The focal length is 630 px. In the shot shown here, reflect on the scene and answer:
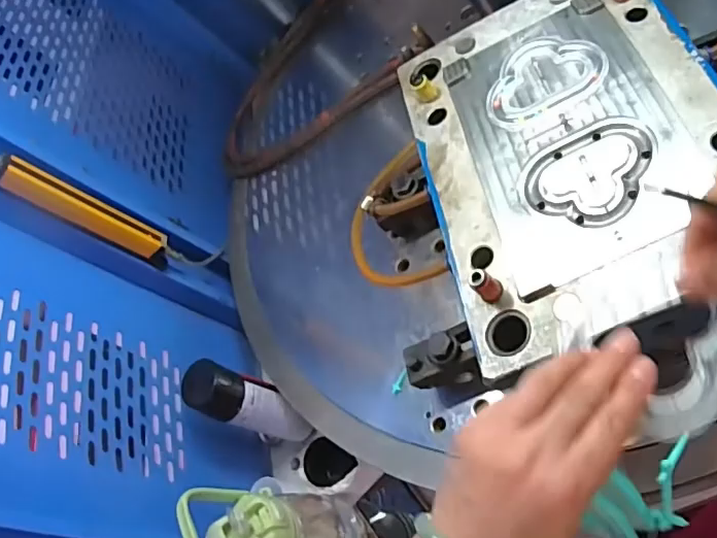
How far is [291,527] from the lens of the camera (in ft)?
2.153

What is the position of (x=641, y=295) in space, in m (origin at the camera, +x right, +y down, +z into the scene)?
(0.184, 0.015, 0.385)

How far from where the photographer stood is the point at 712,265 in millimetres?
289

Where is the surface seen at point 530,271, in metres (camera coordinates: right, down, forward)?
(0.122, 0.001, 0.439)

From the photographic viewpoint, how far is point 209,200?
106.7 centimetres

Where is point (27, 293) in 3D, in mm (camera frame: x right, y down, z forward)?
(-412, 17, 705)

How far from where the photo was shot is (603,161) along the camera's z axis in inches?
17.46

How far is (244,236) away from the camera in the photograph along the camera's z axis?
3.179ft

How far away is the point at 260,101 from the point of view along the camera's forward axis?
43.74 inches

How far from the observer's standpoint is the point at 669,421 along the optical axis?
11.49 inches

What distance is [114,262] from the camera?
0.834 m

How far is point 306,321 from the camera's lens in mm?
805
